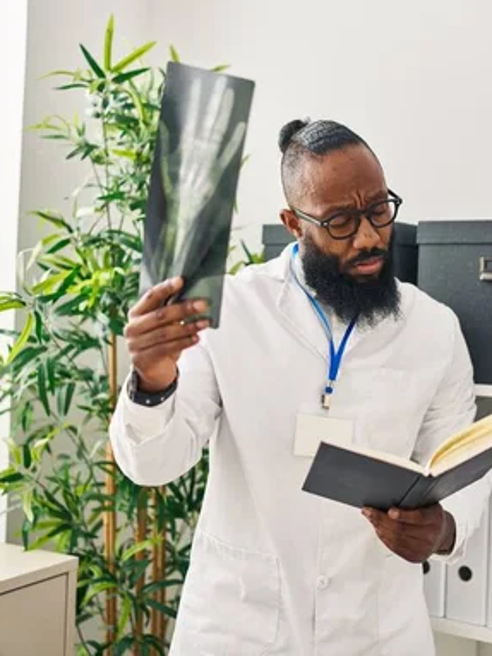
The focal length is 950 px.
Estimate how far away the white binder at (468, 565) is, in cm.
197.8
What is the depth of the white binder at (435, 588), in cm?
202.7
